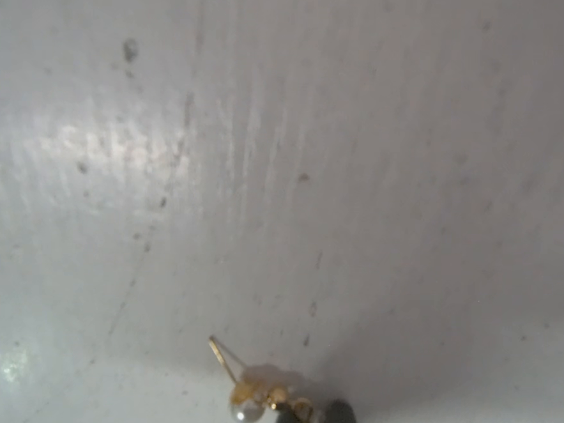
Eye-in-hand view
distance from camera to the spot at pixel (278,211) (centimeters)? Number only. 6.9
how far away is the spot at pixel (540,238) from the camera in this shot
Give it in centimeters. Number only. 7.0
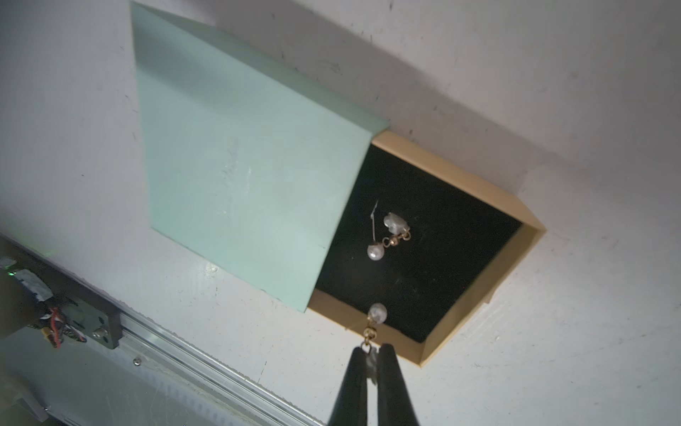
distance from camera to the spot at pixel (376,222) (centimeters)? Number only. 12.5
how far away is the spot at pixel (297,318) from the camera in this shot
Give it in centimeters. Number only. 17.7
